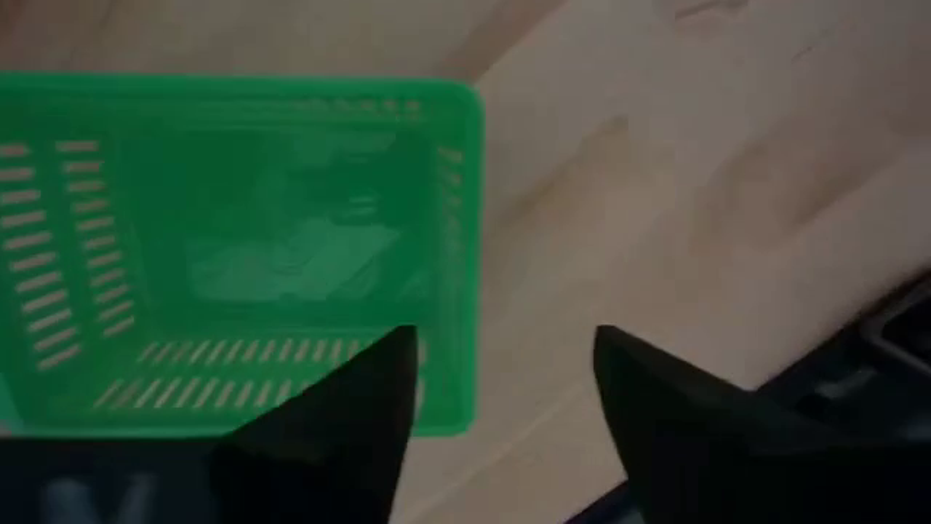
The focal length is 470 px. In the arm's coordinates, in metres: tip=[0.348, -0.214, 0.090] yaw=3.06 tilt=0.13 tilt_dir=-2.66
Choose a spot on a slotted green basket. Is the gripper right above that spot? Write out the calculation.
Slotted green basket: pixel (239, 239)
Spot straight below the gripper: (468, 248)
Offset right in the image: about -0.096 m
Offset up in the image: about 0.006 m
Image right, in the arm's axes = (cos(yaw), sin(yaw)) = (cos(3.06), sin(3.06)) = (-0.997, 0.082)
Image up, in the arm's axes = (-sin(yaw), cos(yaw)) = (-0.082, -0.997)
Move = offset right * image right + offset up * image up = -0.096 * (-0.997, 0.082) + 0.006 * (-0.082, -0.997) = (0.095, -0.014) m
Target = tip + move = (0.348, -0.214) + (0.095, -0.014) = (0.443, -0.228) m
Length of the move = sqrt(0.095^2 + (-0.014)^2) = 0.096 m
Lined up (within 0.02 m)? 0.096 >= 0.02, so no
